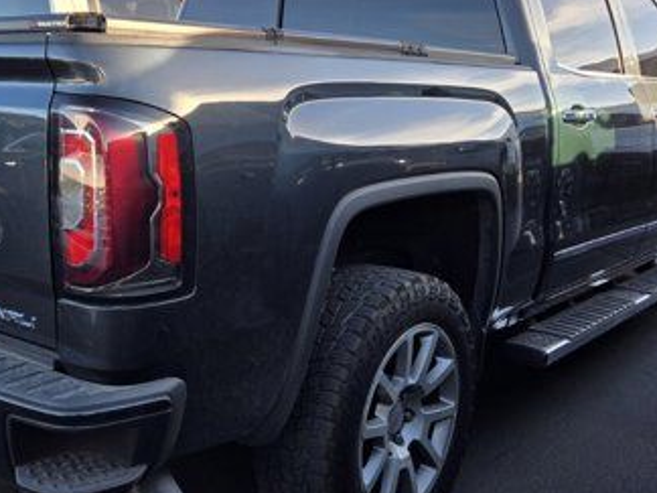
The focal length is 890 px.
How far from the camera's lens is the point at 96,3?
716cm

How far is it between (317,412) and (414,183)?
73cm

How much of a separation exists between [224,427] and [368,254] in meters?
0.94

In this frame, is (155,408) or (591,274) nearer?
(155,408)

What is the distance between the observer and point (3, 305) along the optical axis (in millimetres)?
2066

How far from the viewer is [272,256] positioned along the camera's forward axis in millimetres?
2169

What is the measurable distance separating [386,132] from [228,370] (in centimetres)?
85

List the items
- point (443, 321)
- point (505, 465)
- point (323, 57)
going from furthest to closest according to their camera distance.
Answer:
point (505, 465) > point (443, 321) > point (323, 57)

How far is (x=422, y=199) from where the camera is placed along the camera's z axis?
289 cm

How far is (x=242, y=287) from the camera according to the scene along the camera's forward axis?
2.10 metres

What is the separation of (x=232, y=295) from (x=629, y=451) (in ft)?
7.36

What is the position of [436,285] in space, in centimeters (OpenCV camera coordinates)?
(33, 12, 281)

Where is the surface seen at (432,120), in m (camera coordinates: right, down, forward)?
(0.31, -0.38, 2.74)

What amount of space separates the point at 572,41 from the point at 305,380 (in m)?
2.14

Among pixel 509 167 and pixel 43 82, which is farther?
pixel 509 167

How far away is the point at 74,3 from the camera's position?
6.81 meters

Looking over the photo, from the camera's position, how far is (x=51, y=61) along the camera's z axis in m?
1.88

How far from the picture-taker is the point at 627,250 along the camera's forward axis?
4388 millimetres

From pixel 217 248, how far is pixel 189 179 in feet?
0.59

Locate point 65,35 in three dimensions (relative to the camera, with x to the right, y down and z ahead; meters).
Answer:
(-0.57, -0.46, 1.88)

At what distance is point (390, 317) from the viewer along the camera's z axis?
257cm

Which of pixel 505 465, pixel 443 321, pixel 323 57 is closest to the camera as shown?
pixel 323 57

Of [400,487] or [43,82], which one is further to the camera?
[400,487]
